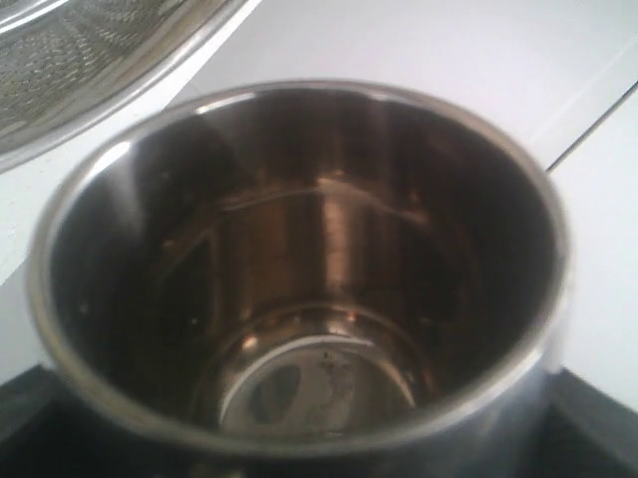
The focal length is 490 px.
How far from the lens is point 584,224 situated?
2.893 feet

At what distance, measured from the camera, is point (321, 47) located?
0.838m

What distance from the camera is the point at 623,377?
34.23 inches

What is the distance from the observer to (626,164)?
2.888 ft

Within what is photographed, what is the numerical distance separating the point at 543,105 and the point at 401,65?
0.262 metres

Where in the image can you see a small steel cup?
(298, 269)

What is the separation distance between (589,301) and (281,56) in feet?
2.264

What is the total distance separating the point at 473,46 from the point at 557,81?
0.532 feet

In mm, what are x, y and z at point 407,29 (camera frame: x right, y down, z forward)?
(154, -325, 851)

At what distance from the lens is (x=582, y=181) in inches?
34.76

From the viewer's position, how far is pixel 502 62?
0.863m

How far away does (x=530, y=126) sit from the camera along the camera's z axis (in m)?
0.872

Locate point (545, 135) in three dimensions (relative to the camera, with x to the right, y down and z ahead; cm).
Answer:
(40.2, -14.4, 87.2)

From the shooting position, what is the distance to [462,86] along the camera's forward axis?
2.831ft

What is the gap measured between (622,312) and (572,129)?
0.334 m
